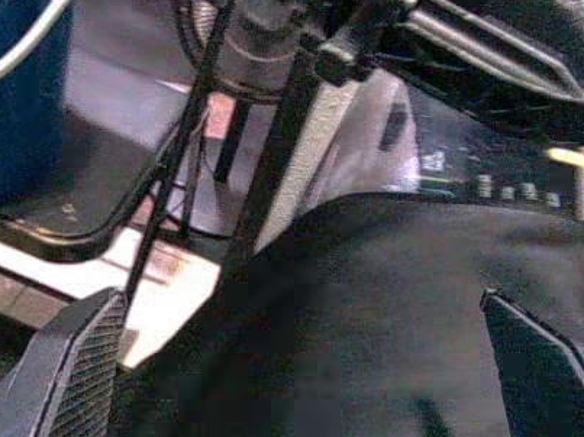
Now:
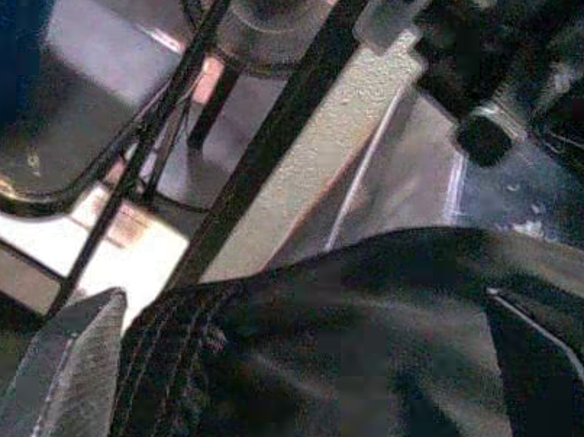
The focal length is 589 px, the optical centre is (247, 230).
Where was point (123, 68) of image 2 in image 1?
[140, 116]
